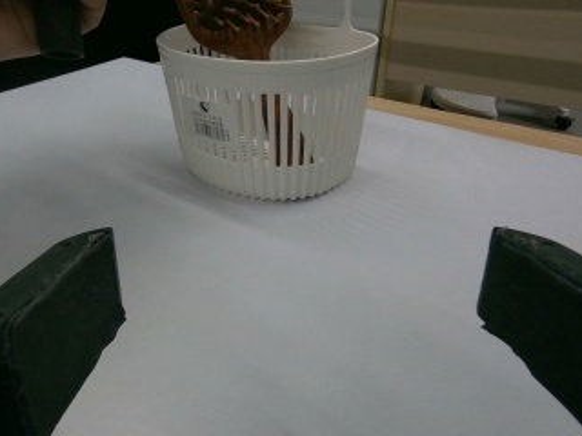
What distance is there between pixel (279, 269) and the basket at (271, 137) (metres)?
0.087 metres
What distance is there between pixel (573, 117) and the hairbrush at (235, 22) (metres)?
2.148 metres
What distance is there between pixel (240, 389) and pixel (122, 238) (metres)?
0.136 metres
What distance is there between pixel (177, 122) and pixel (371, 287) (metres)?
0.187 metres
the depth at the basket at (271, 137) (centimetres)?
25.7 centimetres
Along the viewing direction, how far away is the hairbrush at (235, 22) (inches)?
10.9 inches
